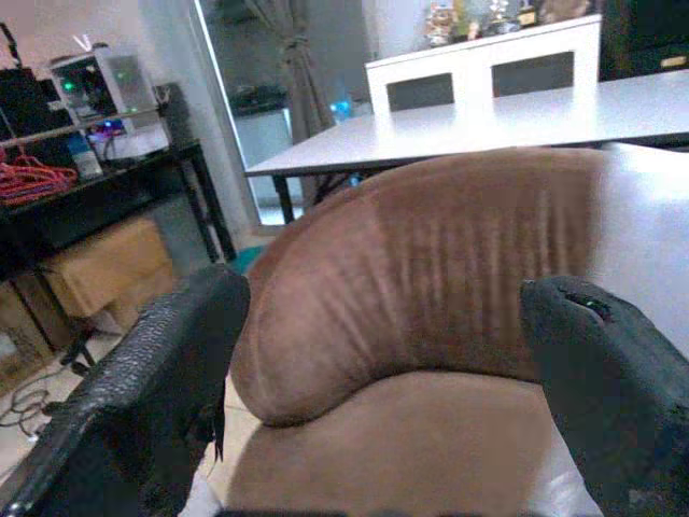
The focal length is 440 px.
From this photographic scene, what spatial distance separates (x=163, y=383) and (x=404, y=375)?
2.699 feet

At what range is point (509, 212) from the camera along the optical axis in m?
0.735

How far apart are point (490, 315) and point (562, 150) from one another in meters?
0.309

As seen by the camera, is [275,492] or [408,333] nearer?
[275,492]

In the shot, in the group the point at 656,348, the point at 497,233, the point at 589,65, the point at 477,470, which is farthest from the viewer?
the point at 589,65

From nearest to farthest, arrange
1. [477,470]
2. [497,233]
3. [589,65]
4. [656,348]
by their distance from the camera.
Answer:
[656,348]
[477,470]
[497,233]
[589,65]

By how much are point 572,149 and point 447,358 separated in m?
0.428

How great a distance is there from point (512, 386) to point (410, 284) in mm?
249

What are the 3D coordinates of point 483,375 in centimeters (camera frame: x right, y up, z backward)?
(24.5, -21.5, -80.7)

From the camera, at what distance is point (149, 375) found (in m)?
0.062

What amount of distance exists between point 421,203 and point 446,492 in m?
0.465

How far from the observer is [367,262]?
80.0 centimetres

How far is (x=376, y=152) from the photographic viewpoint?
1.028m

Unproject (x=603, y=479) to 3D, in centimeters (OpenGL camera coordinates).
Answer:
(4.2, -3.7, -7.3)

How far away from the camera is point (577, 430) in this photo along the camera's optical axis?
0.267ft

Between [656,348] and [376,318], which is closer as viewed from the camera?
[656,348]

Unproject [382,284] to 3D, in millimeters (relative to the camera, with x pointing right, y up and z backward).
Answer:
(59, -48, -802)

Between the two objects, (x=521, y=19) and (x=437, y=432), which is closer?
(x=437, y=432)

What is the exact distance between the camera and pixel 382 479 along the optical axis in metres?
0.618

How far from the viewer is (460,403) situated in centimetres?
74.4

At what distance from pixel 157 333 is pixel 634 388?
7.1 cm

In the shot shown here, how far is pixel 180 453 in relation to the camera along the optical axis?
0.069m

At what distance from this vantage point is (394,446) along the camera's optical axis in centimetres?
67.3
